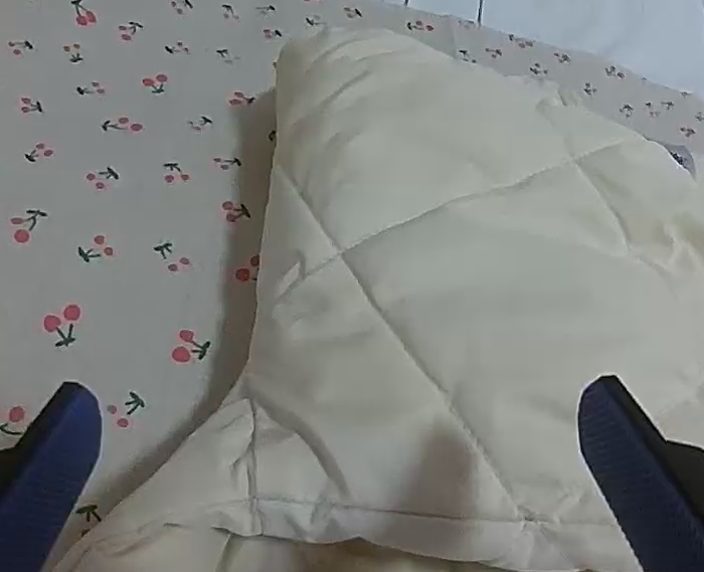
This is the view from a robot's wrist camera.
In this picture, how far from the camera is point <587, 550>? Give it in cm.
15.8 centimeters
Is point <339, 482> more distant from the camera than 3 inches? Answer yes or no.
yes
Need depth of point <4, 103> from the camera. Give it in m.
0.245 meters
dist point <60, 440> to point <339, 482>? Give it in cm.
8.2 centimeters
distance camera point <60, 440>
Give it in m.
0.095 meters
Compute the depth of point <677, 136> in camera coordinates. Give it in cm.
40.8 centimeters
